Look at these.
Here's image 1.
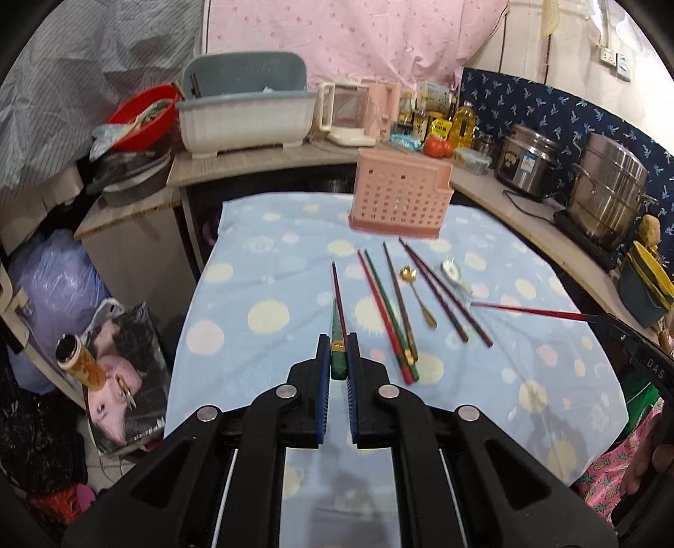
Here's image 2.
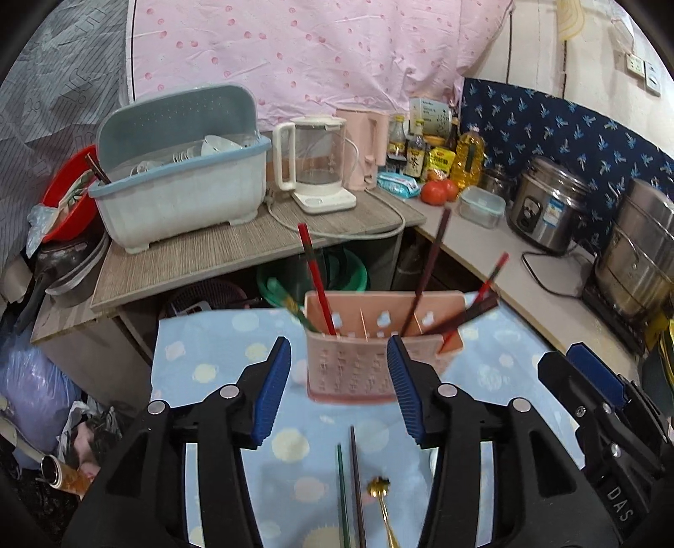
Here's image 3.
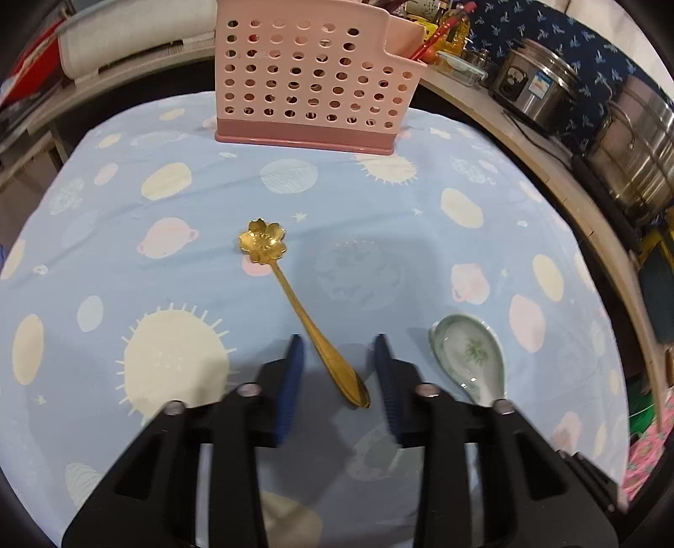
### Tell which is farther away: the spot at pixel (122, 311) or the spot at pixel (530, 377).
The spot at pixel (530, 377)

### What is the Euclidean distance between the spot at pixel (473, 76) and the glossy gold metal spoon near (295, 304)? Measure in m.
0.761 m

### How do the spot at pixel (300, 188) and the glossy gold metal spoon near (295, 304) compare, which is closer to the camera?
The glossy gold metal spoon near (295, 304)

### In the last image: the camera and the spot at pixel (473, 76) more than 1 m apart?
Nope

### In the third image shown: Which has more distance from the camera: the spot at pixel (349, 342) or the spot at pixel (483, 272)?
The spot at pixel (483, 272)

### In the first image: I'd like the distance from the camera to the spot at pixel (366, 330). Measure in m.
0.309 m

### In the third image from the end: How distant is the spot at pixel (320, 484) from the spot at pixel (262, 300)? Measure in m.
0.231 m

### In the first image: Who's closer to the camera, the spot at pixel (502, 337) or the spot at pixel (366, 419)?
The spot at pixel (366, 419)

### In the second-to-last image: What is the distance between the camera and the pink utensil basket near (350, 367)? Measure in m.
0.266 m

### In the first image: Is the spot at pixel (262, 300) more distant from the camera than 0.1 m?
Yep

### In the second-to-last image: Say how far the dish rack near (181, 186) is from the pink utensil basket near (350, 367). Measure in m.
0.431 m

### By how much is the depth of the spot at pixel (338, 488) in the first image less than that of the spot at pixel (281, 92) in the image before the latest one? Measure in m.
0.444 m

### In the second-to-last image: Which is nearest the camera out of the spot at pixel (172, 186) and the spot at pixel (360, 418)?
The spot at pixel (360, 418)

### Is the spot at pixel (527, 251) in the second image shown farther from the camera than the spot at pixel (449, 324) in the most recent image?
Yep

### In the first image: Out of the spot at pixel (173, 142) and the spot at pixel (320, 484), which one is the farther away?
The spot at pixel (173, 142)

